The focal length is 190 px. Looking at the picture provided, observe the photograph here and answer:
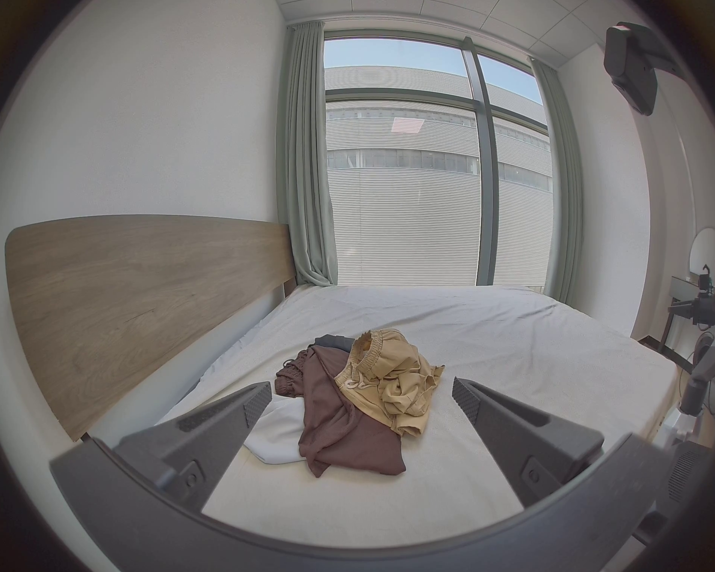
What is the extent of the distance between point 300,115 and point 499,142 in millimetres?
1677

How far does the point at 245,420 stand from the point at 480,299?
136.8cm

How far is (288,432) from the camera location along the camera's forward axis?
316 millimetres

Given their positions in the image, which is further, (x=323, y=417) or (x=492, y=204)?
(x=492, y=204)

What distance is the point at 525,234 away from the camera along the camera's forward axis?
1390mm

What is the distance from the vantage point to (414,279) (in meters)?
1.611

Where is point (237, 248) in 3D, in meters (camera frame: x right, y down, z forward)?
(-0.526, -0.166, 0.762)

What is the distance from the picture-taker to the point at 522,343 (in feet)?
2.012

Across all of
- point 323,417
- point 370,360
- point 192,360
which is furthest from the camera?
point 192,360

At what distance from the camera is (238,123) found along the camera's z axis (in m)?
0.723

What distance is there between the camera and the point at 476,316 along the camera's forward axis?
0.887m

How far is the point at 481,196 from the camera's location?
143.0 cm

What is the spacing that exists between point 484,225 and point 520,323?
40.92 inches

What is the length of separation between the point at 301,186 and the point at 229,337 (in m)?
1.057

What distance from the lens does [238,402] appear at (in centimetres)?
6.5

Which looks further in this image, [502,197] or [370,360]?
[502,197]

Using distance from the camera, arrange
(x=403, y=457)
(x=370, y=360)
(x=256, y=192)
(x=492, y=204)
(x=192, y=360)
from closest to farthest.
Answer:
(x=403, y=457) → (x=370, y=360) → (x=192, y=360) → (x=256, y=192) → (x=492, y=204)

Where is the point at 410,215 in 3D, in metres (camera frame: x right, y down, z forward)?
(0.424, -0.567, 1.491)

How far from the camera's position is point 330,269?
4.844ft

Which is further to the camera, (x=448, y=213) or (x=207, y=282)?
(x=448, y=213)

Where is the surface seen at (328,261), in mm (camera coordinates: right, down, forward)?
(-220, -181, 1448)

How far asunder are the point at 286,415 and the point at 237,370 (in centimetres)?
28.8

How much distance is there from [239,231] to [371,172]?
1108 mm
